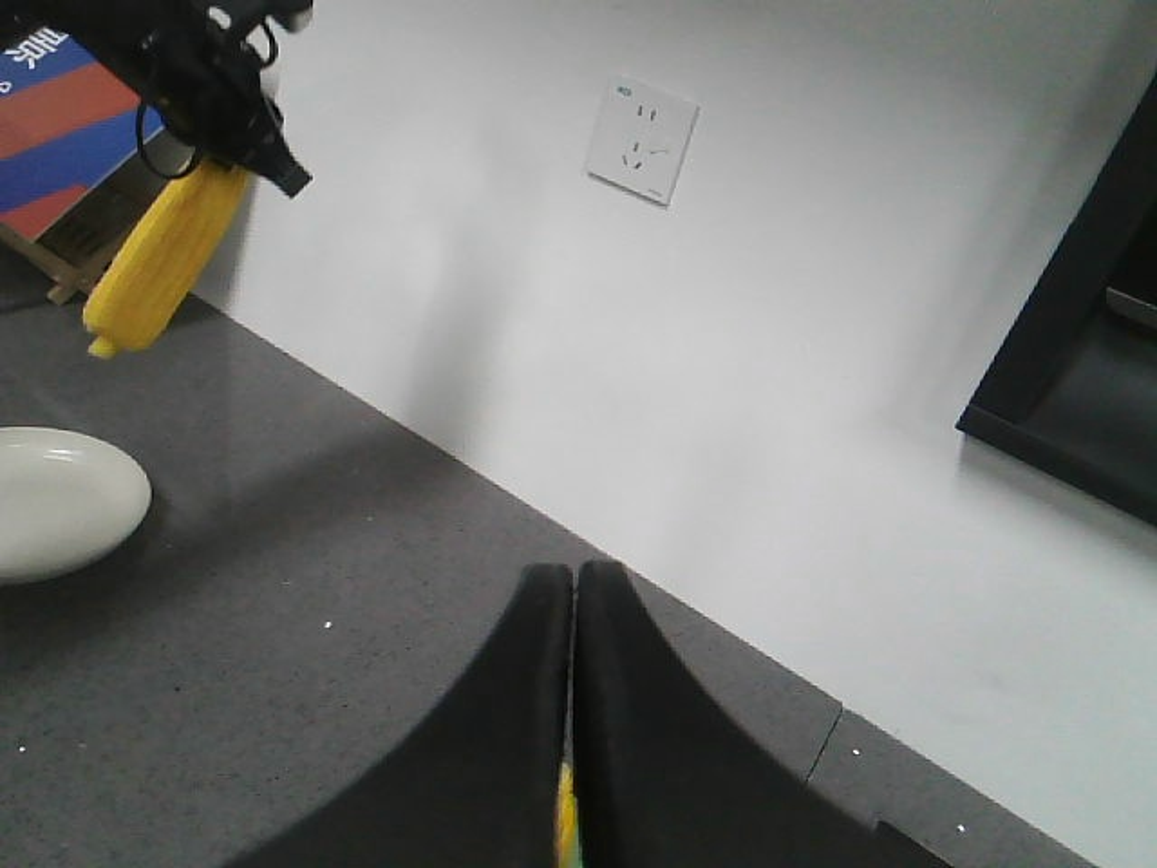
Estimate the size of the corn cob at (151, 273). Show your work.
Physical size: about 15.2 cm
Edge pixels: (97, 357), (222, 166)
Size in pixels = sqrt((222 - 97)^2 + (357 - 166)^2) = 228 px
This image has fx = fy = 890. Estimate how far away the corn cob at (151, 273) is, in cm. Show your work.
Depth = focal length * physical size / size in pixels = 890 * 15.2 / 228 = 59.3 cm
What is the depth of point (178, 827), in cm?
55.4
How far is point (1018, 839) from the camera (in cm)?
74.2
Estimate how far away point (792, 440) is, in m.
0.775
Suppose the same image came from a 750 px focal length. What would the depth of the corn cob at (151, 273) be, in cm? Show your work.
Depth = focal length * physical size / size in pixels = 750 * 15.2 / 228 = 50.0 cm
